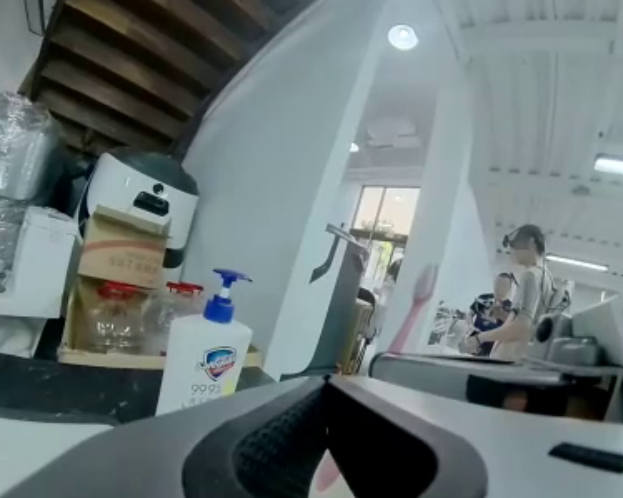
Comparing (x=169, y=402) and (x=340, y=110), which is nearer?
(x=169, y=402)

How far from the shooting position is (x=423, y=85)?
2550 millimetres

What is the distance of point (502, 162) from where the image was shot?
7.720 ft

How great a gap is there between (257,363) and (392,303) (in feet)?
2.931

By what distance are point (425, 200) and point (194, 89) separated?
5.832 feet

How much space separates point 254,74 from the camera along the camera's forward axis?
161.2 cm

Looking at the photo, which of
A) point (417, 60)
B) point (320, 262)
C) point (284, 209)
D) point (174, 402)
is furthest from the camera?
point (417, 60)

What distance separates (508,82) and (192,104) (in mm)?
2394

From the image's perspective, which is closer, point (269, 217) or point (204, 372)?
point (204, 372)

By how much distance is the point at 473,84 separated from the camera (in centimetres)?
148.9

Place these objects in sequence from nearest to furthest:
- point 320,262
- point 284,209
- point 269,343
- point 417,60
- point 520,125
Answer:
1. point 269,343
2. point 284,209
3. point 320,262
4. point 520,125
5. point 417,60

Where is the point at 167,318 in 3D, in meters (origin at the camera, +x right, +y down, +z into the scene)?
(-0.537, 0.254, 0.848)

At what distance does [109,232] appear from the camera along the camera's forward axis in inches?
30.26

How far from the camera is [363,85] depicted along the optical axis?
0.910m

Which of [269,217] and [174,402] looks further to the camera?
[269,217]

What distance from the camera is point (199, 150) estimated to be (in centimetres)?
181.3

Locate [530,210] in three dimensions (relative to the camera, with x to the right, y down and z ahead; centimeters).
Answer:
(324.5, -61.5, 297.8)

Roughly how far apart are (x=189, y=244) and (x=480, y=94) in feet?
8.053

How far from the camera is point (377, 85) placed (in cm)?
286.3

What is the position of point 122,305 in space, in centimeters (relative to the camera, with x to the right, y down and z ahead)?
(-66.6, 19.1, 76.1)

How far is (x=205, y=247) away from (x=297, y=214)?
25.11 inches

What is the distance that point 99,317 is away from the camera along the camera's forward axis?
0.678 meters

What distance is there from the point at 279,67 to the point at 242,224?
105.8 centimetres
